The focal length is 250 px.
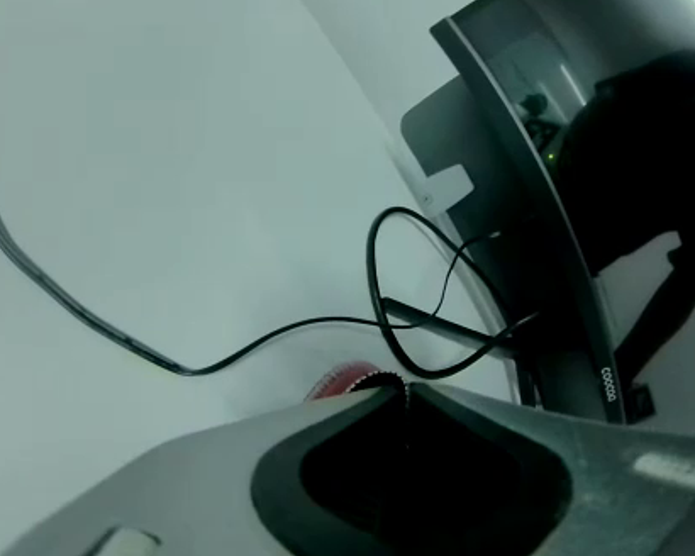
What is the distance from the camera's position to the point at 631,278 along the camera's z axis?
4.28 inches

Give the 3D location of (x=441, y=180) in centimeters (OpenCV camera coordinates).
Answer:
(9.8, -10.5, 24.9)

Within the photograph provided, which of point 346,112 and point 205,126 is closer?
point 205,126

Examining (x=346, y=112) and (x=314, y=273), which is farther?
(x=346, y=112)

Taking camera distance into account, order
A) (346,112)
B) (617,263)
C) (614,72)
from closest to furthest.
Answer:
(614,72), (617,263), (346,112)

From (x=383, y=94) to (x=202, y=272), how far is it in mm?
307

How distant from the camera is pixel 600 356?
0.139 meters

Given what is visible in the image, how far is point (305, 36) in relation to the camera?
0.757 feet

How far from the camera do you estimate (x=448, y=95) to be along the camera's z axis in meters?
0.206

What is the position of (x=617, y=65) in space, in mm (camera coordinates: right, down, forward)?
(150, -127, 67)

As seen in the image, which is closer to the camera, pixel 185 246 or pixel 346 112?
pixel 185 246

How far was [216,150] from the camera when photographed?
118 mm

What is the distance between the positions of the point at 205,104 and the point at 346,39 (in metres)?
0.307

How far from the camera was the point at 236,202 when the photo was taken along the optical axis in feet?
0.385

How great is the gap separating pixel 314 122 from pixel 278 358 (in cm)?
17.0

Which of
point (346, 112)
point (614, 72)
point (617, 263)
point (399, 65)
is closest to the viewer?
point (614, 72)

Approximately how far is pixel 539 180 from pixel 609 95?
0.072 meters

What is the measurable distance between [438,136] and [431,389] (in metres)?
0.244

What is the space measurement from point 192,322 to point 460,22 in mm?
218

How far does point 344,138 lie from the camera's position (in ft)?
0.680

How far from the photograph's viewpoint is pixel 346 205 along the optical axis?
17.4cm

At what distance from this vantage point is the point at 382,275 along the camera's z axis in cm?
17.1

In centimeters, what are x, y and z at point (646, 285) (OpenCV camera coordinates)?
(20.2, 1.0, 10.3)
